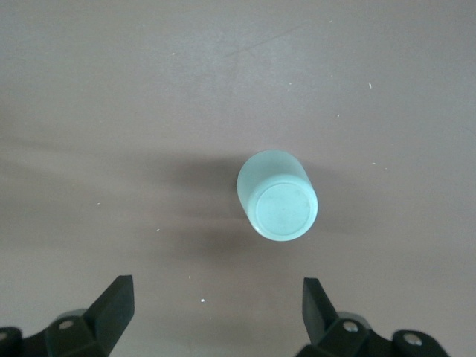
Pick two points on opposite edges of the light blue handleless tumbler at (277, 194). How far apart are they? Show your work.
Physical span ≈ 5.7 cm
Opposite edges: (245, 210), (309, 180)
Apparent span = sqrt((309 - 245)^2 + (210 - 180)^2) = 71 px
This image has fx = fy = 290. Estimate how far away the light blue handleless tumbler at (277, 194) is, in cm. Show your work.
Depth = focal length * physical span / apparent span = 290 * 5.7 / 71 = 23.3 cm
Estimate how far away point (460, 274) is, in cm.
33.1
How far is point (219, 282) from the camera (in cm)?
33.1
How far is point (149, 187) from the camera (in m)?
0.306
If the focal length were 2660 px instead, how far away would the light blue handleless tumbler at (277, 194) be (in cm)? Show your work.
Depth = focal length * physical span / apparent span = 2660 * 5.7 / 71 = 213.5 cm
